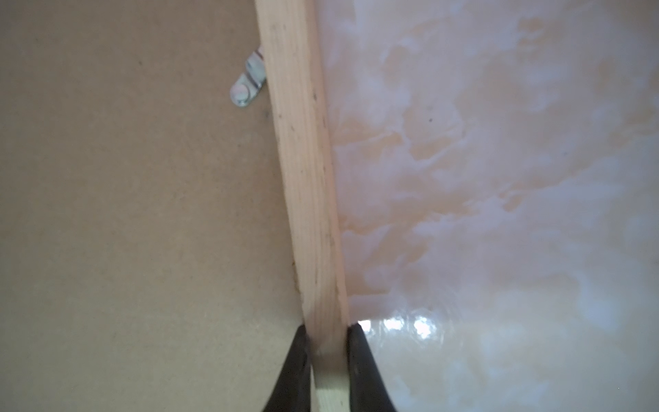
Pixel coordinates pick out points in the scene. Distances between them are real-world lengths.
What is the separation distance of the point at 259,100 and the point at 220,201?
44 mm

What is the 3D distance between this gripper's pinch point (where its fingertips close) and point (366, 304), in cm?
2.1

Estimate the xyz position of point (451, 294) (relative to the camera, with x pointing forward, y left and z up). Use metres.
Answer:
(0.092, -0.050, -0.033)

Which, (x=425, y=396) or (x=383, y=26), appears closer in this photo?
(x=383, y=26)

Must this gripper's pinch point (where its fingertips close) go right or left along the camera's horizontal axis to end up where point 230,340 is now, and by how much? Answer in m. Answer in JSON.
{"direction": "left", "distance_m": 0.048}

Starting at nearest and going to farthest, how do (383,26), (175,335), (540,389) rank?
(383,26) < (540,389) < (175,335)

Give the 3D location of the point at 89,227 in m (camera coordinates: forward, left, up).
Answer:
(0.112, 0.116, -0.009)

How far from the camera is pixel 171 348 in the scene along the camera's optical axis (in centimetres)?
12.0

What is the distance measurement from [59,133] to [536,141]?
0.19 m

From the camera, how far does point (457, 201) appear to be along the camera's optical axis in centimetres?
8.4

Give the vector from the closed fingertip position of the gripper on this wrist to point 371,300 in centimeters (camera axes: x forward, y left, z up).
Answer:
(0.3, -2.0, 1.4)

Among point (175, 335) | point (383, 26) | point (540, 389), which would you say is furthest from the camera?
point (175, 335)

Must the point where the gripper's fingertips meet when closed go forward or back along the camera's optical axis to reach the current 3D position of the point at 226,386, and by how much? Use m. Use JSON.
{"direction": "forward", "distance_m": 0.026}

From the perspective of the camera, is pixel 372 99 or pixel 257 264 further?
pixel 257 264

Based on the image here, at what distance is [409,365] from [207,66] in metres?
0.14

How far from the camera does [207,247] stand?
0.354ft

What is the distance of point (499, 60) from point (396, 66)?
0.03 metres

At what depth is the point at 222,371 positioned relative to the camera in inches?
4.69

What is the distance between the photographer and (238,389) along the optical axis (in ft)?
0.39

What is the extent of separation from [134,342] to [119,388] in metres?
0.03

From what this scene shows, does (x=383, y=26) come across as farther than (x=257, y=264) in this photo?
No

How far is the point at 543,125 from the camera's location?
75 mm

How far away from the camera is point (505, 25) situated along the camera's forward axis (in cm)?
7.1

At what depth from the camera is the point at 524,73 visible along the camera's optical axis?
73mm

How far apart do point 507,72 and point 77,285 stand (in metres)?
0.21

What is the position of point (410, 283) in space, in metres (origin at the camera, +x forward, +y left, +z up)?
(0.093, -0.033, -0.029)

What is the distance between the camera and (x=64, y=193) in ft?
0.36
